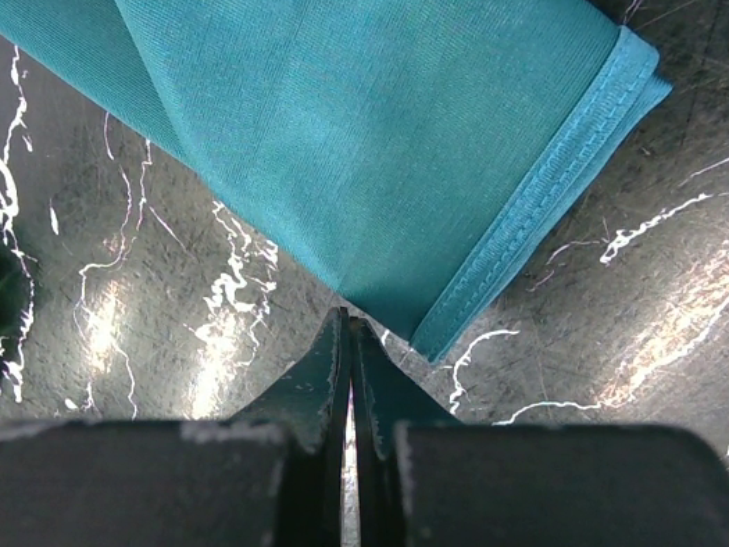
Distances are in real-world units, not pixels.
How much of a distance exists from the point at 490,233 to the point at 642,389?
7.1cm

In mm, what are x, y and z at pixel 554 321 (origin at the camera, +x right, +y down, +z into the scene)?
(52, 13, 149)

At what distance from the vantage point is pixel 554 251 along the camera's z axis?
13.9cm

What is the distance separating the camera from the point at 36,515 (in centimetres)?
3.1

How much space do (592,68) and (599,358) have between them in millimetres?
81

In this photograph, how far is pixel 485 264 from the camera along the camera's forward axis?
0.396ft

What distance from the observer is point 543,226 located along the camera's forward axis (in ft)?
0.373

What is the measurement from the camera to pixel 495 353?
6.27 inches

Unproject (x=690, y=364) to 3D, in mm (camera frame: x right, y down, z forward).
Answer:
(85, 24, 142)

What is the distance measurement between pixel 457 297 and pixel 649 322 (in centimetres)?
5.4

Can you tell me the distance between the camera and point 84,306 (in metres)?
0.208

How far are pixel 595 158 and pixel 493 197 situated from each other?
0.069 ft

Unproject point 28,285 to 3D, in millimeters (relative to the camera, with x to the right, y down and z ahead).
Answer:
(-134, 5, 213)

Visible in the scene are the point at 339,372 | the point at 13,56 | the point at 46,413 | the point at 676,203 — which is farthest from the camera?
the point at 46,413

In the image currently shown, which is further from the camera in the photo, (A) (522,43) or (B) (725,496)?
(A) (522,43)

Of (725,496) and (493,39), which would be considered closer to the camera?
(725,496)

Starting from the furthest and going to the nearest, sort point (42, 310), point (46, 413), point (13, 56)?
point (46, 413)
point (42, 310)
point (13, 56)

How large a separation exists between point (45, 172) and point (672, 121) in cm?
18.8

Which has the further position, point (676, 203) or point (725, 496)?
point (676, 203)

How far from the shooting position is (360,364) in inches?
4.27

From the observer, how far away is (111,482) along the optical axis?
0.106 ft

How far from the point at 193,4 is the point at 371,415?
0.306 feet

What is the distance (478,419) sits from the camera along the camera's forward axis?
0.173m
